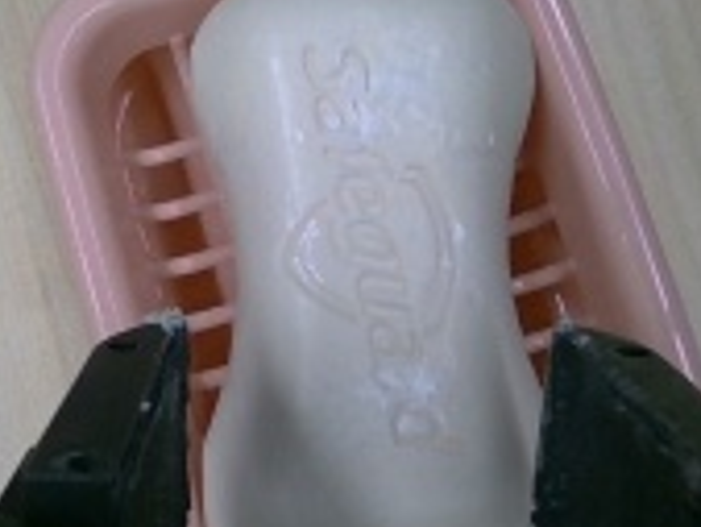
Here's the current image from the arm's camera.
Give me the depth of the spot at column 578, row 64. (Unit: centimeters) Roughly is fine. 15
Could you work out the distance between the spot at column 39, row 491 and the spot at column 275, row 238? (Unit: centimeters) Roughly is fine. 6
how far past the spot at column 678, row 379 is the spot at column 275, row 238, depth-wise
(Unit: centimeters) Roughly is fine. 4
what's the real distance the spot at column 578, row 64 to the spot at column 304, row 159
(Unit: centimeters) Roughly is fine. 5
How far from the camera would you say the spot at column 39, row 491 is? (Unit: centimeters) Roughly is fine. 7
